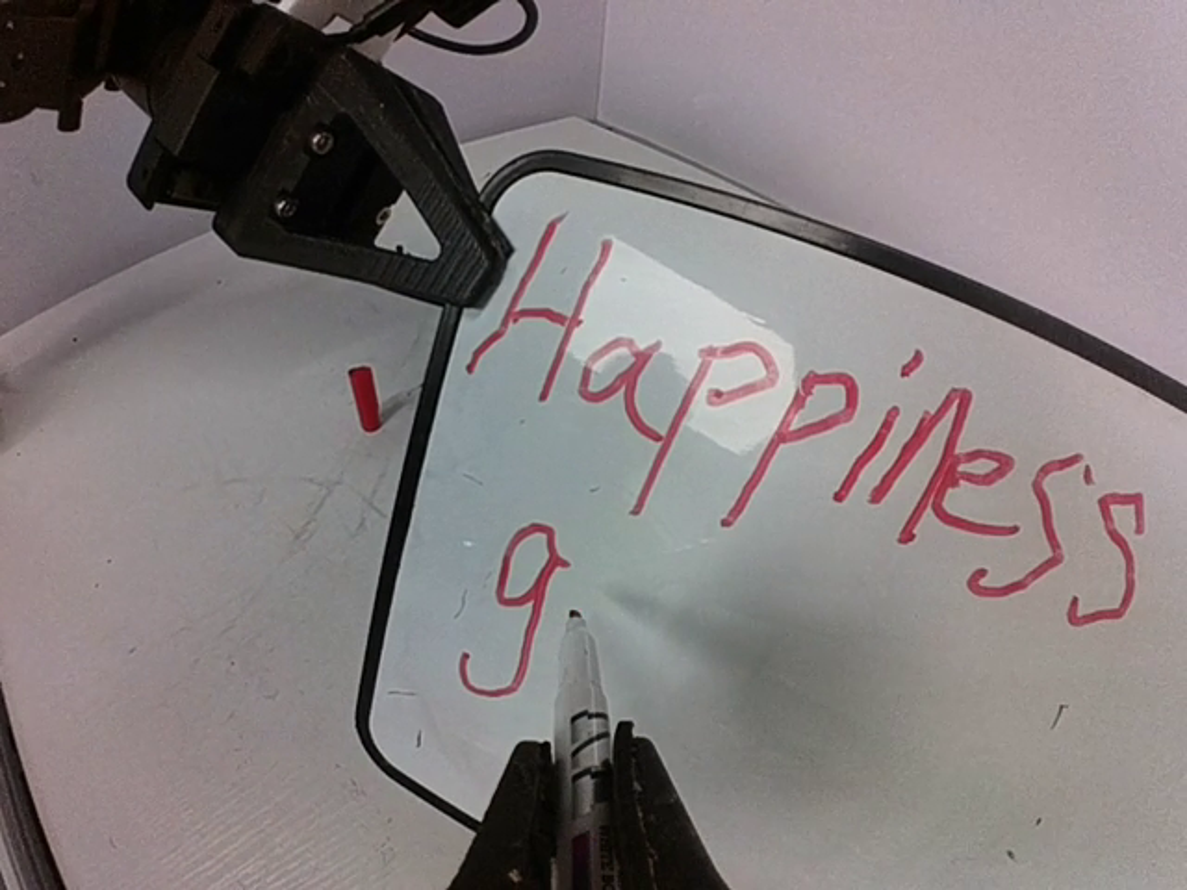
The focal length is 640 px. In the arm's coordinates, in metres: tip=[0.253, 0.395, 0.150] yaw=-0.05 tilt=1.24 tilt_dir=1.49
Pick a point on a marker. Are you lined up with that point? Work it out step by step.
Marker: at (581, 698)
Going straight down, the gripper lands at: (559, 870)
Error right in the image ≈ -0.002 m
Error up in the image ≈ 0.013 m
Image right, in the arm's axes = (cos(yaw), sin(yaw)) = (cos(-0.05), sin(-0.05)) = (0.999, -0.050)
Image up, in the arm's axes = (-sin(yaw), cos(yaw)) = (0.050, 0.999)
Move = error right × image right + error up × image up = -0.002 × (0.999, -0.050) + 0.013 × (0.050, 0.999) = (-0.001, 0.013) m
Goal = tip + move = (0.253, 0.395) + (-0.001, 0.013) = (0.252, 0.408) m
Distance to move = √((-0.001)² + 0.013²) = 0.013 m
Lined up (within 0.02 m)? 0.013 < 0.02, so yes
